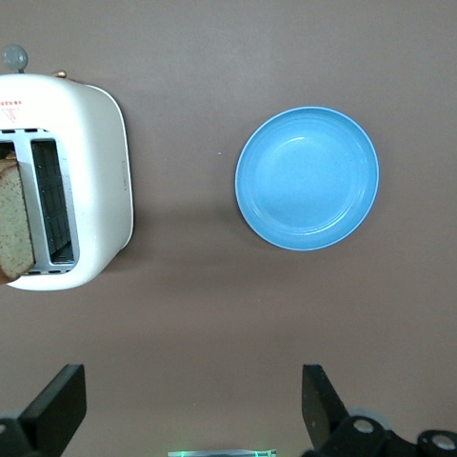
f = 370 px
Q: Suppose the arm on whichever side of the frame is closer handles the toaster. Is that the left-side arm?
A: Yes.
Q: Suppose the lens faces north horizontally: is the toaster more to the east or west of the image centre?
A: West.
